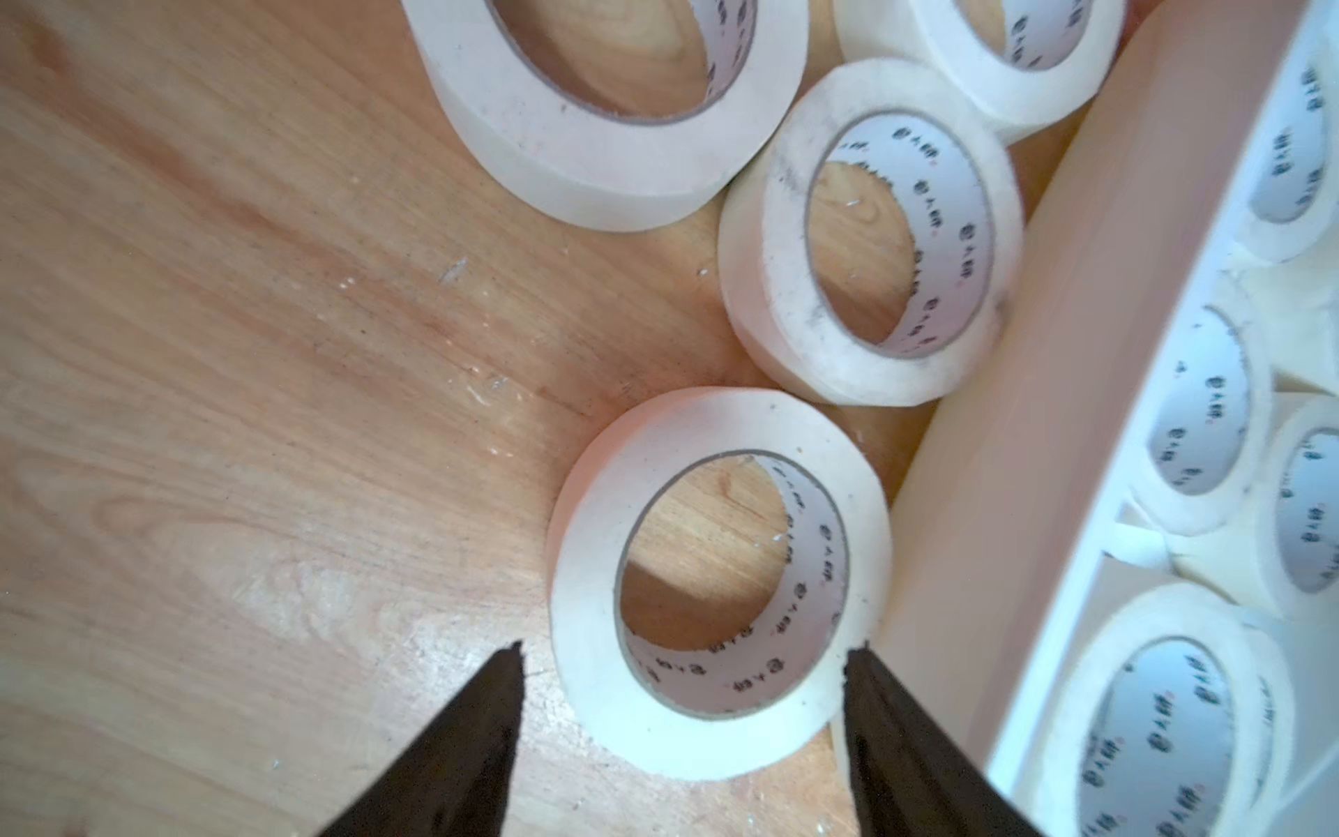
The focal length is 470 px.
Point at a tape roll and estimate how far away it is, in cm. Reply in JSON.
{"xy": [718, 710], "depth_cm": 15.2}
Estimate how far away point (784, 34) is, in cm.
14.7
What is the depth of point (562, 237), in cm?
16.2
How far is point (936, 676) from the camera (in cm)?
13.3
